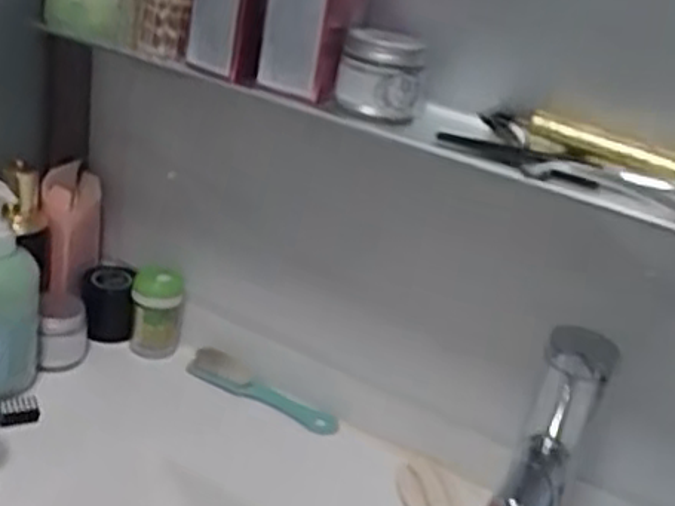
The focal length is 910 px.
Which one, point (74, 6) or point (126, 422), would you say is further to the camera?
point (126, 422)

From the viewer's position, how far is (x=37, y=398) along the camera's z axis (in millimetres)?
791

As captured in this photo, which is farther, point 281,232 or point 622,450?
point 281,232

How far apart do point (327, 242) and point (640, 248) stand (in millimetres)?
258

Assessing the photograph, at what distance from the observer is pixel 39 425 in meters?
0.754

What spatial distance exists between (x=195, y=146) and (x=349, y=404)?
0.279 metres

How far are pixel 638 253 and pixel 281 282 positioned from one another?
33.8 cm

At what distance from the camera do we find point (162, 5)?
66.4 centimetres

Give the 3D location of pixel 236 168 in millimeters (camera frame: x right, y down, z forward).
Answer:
(-83, -69, 741)

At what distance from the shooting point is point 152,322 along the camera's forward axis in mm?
854

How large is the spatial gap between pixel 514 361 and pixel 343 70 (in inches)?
10.49

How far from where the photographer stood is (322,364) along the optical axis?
83.4cm

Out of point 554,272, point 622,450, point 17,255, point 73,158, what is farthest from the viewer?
point 73,158

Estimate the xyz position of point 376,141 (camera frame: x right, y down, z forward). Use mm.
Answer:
(25, -71, 578)

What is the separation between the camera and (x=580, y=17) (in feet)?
2.241

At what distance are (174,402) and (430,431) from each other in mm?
233

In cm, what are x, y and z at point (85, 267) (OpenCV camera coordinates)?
(-24.7, 1.5, 88.5)

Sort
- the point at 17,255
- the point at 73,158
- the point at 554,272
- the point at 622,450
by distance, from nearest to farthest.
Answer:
the point at 554,272 < the point at 622,450 < the point at 17,255 < the point at 73,158

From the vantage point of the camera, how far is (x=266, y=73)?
0.662m

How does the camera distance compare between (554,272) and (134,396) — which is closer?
(554,272)

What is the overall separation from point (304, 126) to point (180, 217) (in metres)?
0.235

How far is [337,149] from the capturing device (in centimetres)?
62.2

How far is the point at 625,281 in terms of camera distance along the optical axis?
58.3 centimetres
